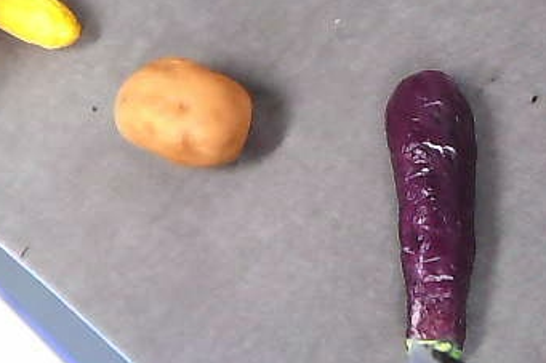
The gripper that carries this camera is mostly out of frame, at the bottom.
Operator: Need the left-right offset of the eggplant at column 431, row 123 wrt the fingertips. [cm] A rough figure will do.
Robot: right: 13
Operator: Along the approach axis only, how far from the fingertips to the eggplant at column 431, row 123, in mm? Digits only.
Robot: 250
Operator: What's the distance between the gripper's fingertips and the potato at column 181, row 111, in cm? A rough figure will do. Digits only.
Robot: 30
